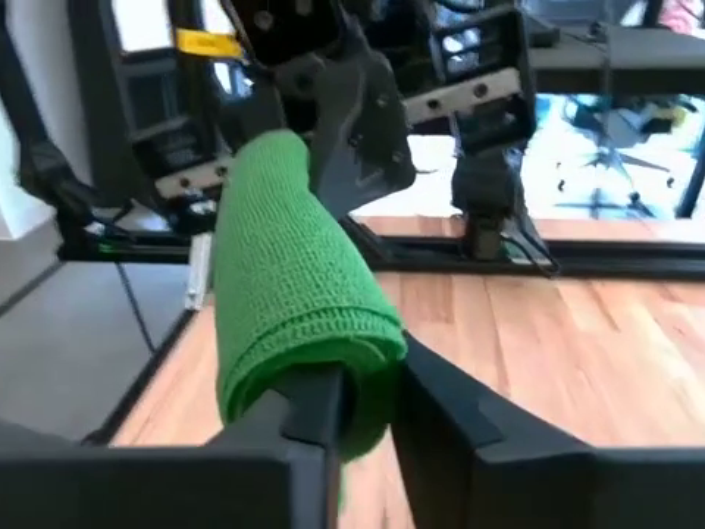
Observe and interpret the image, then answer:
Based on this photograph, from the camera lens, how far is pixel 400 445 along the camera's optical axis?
9.3cm

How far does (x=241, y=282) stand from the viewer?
0.100 metres

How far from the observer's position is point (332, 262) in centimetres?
9.9

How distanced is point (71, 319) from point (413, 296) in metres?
1.778

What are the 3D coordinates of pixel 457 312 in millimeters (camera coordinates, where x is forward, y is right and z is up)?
(574, 124, -57)

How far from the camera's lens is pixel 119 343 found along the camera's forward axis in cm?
174.0

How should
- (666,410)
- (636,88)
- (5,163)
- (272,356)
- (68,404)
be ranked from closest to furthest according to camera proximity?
(272,356) < (666,410) < (636,88) < (68,404) < (5,163)

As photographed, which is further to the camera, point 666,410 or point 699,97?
point 699,97

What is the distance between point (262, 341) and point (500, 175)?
53.6 cm

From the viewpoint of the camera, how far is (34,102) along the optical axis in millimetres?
606

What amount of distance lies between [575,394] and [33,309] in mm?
2163

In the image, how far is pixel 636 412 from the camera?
0.436 metres

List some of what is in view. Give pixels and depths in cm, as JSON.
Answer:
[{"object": "roll", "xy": [285, 279], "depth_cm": 9.4}]

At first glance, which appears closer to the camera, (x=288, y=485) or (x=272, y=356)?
(x=288, y=485)

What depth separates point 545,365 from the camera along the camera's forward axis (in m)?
0.491

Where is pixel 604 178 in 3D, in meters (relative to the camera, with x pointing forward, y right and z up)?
(2.968, 1.522, 0.521)

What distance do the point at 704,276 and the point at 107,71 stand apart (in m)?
2.667

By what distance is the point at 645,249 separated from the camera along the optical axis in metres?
0.663
